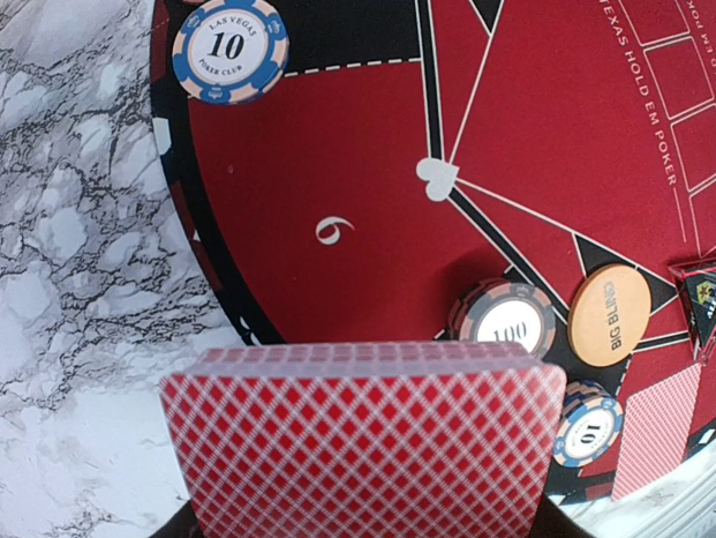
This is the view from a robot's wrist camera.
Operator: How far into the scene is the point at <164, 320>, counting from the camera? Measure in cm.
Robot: It's roughly 14.9 cm from the lens.
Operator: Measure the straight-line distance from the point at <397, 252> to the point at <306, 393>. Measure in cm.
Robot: approx 9.7 cm
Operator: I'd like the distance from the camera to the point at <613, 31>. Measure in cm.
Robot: I'd say 12.6 cm.
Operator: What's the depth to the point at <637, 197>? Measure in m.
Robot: Around 0.143 m.
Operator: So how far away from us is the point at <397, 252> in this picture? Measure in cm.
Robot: About 14.4 cm.
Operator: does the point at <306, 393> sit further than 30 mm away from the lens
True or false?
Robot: True
